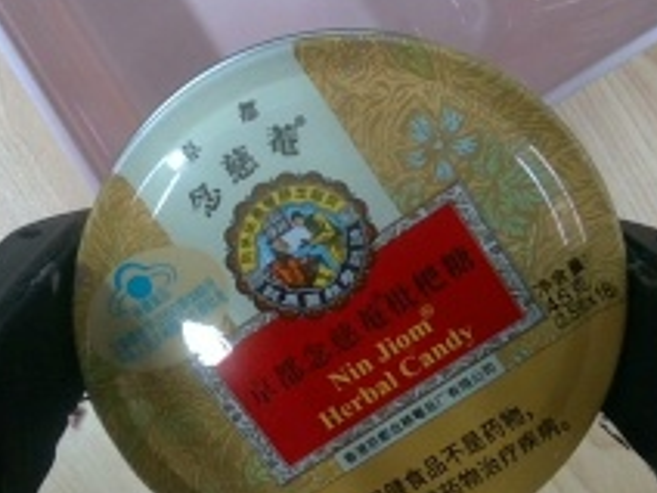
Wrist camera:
How far is the spot at pixel [75, 44] from where the picture was taken? Use a full sentence.
=> The z-distance from the camera to the spot at pixel [75, 44] is 24.1 centimeters.
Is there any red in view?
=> Yes, there is a red label panel.
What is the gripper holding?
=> It is holding a round candy tin between its black fingers.
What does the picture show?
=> A round gold tin of Nin Jiom Herbal Candy is seen close up between two black gripper fingers, with a light wood-look surface and a pinkish object behind it.
Give the 3D distance separating the round gold candy tin at [351, 299] and the spot at pixel [75, 44]. Use a full sentence.
=> The distance separating the round gold candy tin at [351, 299] and the spot at pixel [75, 44] is roughly 20.5 centimeters.
